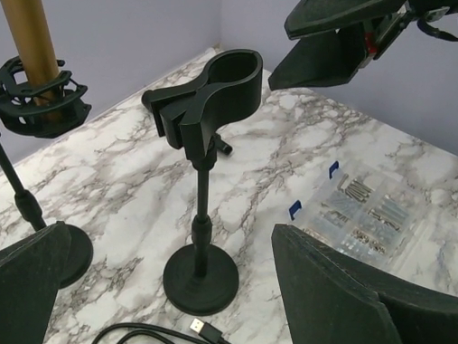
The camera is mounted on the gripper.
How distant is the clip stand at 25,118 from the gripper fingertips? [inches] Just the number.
10.1
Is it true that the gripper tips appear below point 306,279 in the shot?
no
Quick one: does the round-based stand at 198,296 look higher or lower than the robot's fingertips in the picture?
lower
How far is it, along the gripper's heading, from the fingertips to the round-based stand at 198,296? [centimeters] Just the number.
11.8
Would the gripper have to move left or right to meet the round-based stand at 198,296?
right
